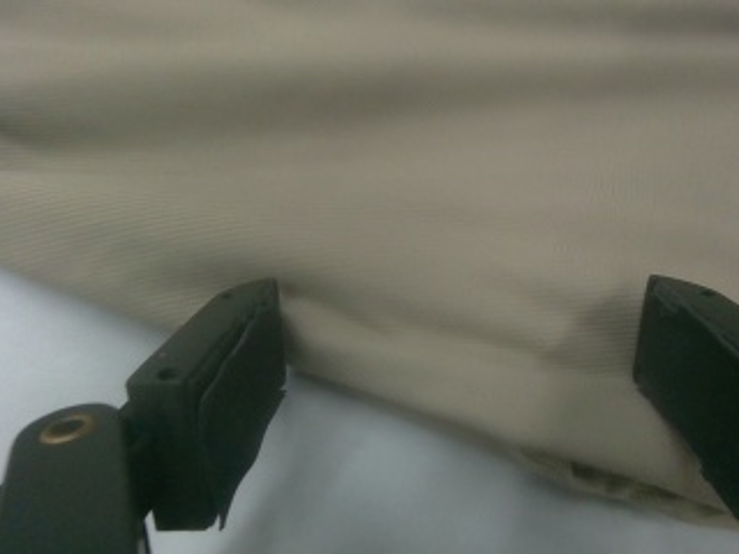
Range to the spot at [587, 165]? ~11.9 cm.
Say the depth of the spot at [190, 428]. ~6.7 cm.
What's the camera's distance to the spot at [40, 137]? ~13.2 cm.
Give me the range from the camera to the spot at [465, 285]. ~9.8 cm.
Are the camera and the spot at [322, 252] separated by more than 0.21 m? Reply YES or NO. NO.
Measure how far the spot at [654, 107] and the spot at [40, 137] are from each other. ~15.8 cm.
